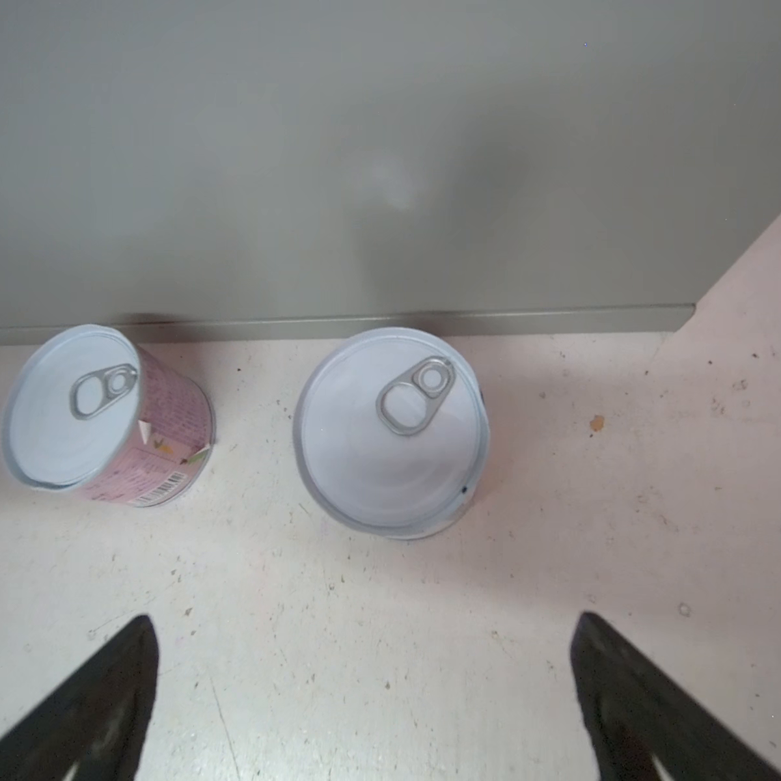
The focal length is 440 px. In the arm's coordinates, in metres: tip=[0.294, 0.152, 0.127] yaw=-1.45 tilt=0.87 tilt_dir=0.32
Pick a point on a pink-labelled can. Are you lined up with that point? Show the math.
Pink-labelled can: at (97, 418)
Where the gripper would land, going straight down: (410, 605)
Gap right in the picture ~ -0.127 m
Gap up in the picture ~ 0.073 m
Picture right, in the arm's axes = (cos(yaw), sin(yaw)) = (cos(-1.45), sin(-1.45)) = (0.121, -0.993)
Picture up, in the arm's axes = (-sin(yaw), cos(yaw)) = (0.993, 0.121)
Move = gap right * picture right + gap up * picture up = -0.127 * (0.121, -0.993) + 0.073 * (0.993, 0.121) = (0.057, 0.135) m
Goal = tip + move = (0.294, 0.152) + (0.057, 0.135) = (0.351, 0.287) m
Length of the move = sqrt(0.057**2 + 0.135**2) = 0.147 m
Lined up (within 0.02 m)? 0.147 >= 0.02, so no
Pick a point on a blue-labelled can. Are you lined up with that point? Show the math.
Blue-labelled can: at (393, 433)
Where the gripper would land, going straight down: (410, 605)
Gap right in the picture ~ 0.003 m
Gap up in the picture ~ 0.058 m
Picture right, in the arm's axes = (cos(yaw), sin(yaw)) = (cos(-1.45), sin(-1.45)) = (0.121, -0.993)
Picture up, in the arm's axes = (-sin(yaw), cos(yaw)) = (0.993, 0.121)
Move = gap right * picture right + gap up * picture up = 0.003 * (0.121, -0.993) + 0.058 * (0.993, 0.121) = (0.058, 0.004) m
Goal = tip + move = (0.294, 0.152) + (0.058, 0.004) = (0.352, 0.156) m
Length of the move = sqrt(0.058**2 + 0.004**2) = 0.058 m
Lined up (within 0.02 m)? 0.058 >= 0.02, so no
